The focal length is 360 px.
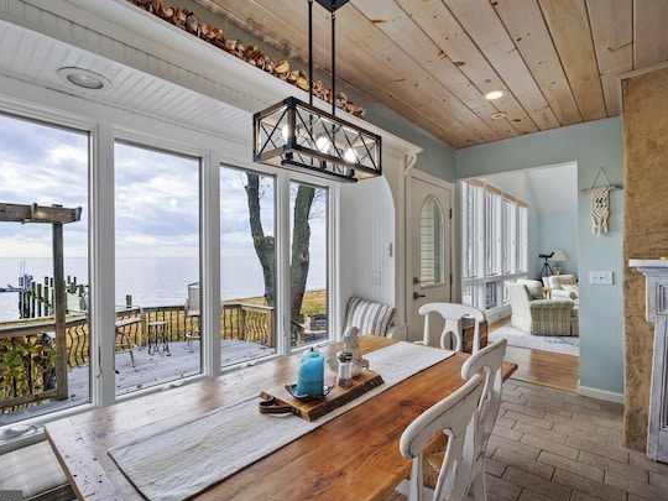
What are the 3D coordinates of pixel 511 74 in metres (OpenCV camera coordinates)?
(1.22, -1.21, 2.48)

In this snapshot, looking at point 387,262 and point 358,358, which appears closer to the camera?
point 358,358

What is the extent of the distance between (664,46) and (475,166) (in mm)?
2012

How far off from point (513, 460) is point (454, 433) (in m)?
1.77

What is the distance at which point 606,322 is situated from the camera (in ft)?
10.3

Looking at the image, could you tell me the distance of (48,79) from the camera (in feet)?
5.05

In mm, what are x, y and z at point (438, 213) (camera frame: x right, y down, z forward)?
(1135, -402, 3901)

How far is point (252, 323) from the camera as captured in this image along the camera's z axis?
2.57 m

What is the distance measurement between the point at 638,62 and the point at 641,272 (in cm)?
135

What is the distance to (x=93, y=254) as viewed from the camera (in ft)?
5.88

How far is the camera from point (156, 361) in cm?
211

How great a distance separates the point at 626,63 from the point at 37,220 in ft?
11.5

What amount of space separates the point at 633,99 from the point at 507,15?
128cm

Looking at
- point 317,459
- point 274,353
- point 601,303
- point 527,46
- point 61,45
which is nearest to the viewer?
point 317,459

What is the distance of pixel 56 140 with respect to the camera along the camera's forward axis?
5.66ft

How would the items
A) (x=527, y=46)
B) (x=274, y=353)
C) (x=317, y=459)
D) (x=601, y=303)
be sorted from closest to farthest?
(x=317, y=459) → (x=527, y=46) → (x=274, y=353) → (x=601, y=303)

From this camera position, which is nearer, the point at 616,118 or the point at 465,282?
the point at 616,118

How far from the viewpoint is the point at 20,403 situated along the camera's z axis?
1.62m

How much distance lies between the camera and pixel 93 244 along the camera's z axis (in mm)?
1791

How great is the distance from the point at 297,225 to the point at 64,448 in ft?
6.72

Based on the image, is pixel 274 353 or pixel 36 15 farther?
pixel 274 353

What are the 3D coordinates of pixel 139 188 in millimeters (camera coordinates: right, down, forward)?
(-1091, -346, 2008)

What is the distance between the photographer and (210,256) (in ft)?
7.37
